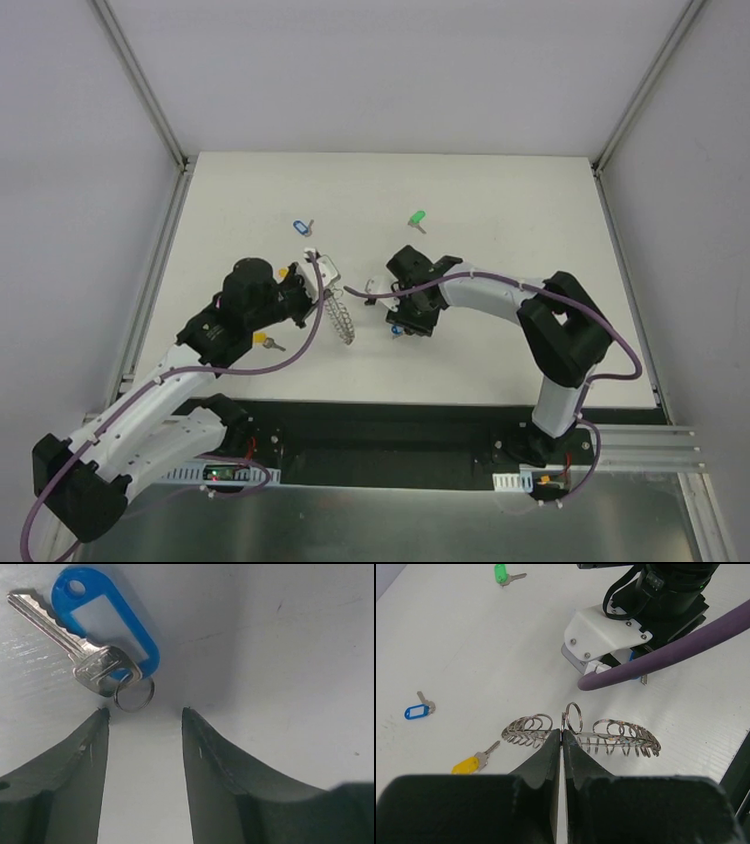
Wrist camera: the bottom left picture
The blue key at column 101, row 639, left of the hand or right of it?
left
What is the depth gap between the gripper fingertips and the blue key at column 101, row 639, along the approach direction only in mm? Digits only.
11
